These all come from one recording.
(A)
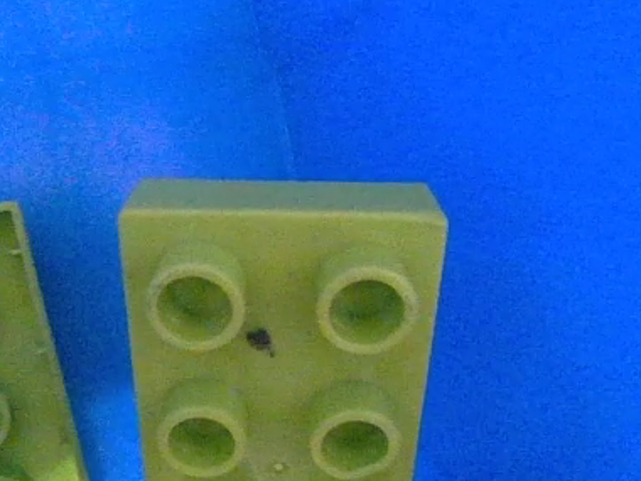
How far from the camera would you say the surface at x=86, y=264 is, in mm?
about 116 millimeters
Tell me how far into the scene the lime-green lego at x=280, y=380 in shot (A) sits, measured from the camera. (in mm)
about 73 millimeters
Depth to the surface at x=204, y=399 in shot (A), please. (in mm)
about 70 millimeters
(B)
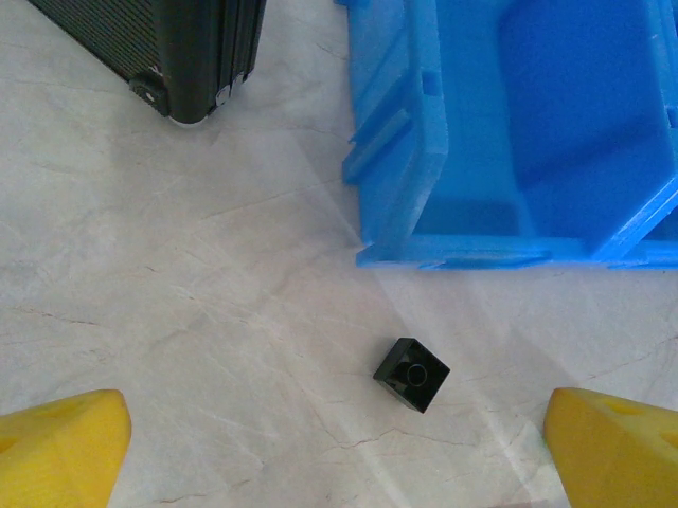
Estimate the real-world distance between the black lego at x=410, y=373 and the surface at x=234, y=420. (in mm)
about 104 millimeters
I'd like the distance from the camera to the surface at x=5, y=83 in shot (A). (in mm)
about 111 millimeters
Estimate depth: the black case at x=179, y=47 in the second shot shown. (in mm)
about 171 millimeters
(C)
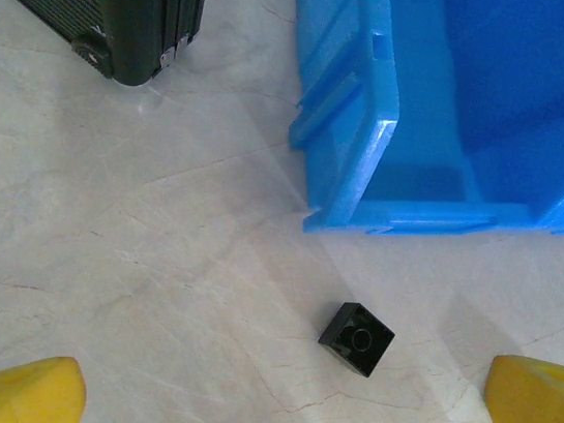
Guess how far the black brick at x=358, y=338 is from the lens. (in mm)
about 239 millimeters
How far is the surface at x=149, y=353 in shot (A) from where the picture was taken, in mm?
about 71 millimeters
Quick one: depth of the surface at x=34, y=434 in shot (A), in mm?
about 104 millimeters
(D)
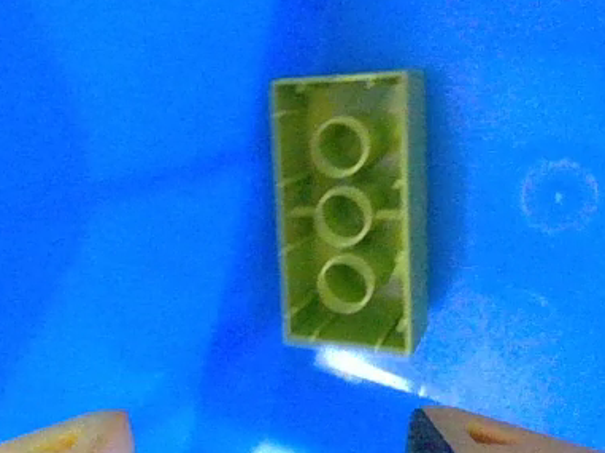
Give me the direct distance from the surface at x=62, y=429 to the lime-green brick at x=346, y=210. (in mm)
about 84 millimeters
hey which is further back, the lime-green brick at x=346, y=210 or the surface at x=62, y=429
the lime-green brick at x=346, y=210
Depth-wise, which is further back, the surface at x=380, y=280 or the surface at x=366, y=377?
the surface at x=366, y=377
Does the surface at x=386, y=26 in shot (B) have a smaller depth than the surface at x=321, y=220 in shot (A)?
no
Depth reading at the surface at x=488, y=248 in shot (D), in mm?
about 153 millimeters
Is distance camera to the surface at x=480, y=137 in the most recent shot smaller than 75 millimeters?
no
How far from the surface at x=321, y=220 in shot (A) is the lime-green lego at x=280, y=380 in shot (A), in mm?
about 19 millimeters
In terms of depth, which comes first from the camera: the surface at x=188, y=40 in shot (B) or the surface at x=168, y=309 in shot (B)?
the surface at x=188, y=40 in shot (B)
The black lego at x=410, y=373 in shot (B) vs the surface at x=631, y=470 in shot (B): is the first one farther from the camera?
yes
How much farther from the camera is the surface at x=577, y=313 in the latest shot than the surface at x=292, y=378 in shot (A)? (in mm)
76 millimeters
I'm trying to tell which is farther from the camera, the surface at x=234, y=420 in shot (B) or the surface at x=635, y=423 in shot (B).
the surface at x=234, y=420 in shot (B)
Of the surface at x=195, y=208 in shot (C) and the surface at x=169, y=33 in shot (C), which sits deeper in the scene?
the surface at x=195, y=208 in shot (C)
